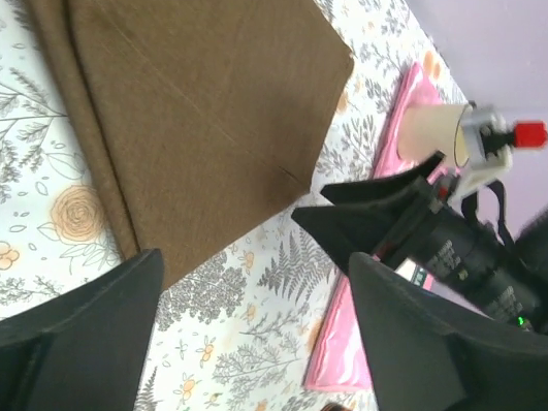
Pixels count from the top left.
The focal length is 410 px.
Of the two, the point at <136, 299> and the point at <284, 218>, the one nearest the camera is the point at <136, 299>.
In camera coordinates, the point at <116, 72> has a depth of twenty-five centimetres.
Depth comparison of the point at <248, 14> and the point at <456, 150>: the farther is the point at <456, 150>.
Between the point at <330, 298> and the point at <219, 325>, the more distant from the lens is the point at <330, 298>.
The distance from the point at <456, 150> to the point at <219, 325> is thirty-eight centimetres.
A string stretched from the point at <116, 72> to the point at <330, 298> would measure forty centimetres.
